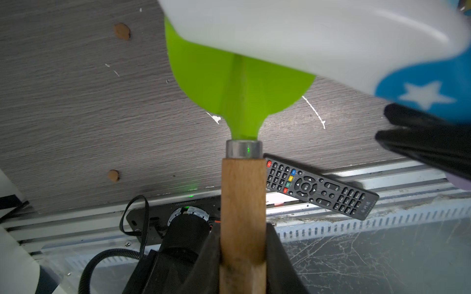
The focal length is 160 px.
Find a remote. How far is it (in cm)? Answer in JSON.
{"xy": [318, 188], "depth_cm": 23.0}
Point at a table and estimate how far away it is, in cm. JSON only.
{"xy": [63, 101], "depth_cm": 19.4}
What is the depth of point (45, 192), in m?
0.24
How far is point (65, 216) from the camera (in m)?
0.26
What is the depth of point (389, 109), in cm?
8.4
